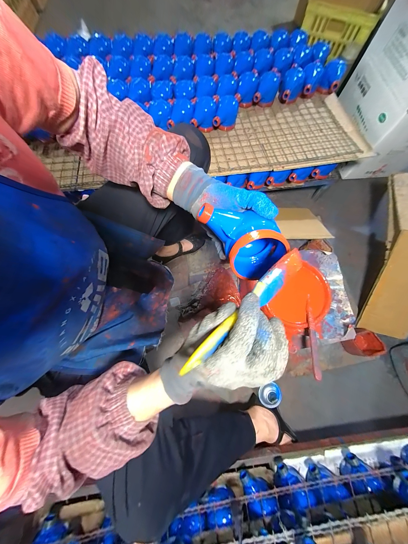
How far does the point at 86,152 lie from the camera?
27.4 centimetres

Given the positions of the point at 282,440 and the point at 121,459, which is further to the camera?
the point at 282,440

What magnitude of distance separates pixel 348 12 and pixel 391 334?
56.25 inches

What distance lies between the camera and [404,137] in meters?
0.707

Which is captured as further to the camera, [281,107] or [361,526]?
[281,107]

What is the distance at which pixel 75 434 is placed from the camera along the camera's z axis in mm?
202

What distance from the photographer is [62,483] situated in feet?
0.645

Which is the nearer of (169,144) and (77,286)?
(77,286)

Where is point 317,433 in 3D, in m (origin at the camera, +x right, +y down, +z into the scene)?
(0.380, 0.541, 0.584)

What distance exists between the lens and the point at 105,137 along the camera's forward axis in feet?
0.808

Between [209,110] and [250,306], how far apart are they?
769mm

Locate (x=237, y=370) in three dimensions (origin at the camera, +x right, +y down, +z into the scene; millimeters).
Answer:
(30, 88, 156)

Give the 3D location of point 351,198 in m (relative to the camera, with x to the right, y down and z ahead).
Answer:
(0.775, -0.388, 0.917)

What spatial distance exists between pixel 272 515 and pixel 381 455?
354 mm

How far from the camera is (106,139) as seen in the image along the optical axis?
0.250 m

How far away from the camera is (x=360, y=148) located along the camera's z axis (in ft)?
2.072

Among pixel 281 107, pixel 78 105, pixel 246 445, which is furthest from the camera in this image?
pixel 281 107

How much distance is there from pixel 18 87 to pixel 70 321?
242mm

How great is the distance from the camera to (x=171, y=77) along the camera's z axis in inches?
27.55

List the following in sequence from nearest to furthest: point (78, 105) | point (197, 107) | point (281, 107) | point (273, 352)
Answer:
point (273, 352) → point (78, 105) → point (197, 107) → point (281, 107)

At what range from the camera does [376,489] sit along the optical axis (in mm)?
412

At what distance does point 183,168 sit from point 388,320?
83.8cm

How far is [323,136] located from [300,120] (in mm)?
122
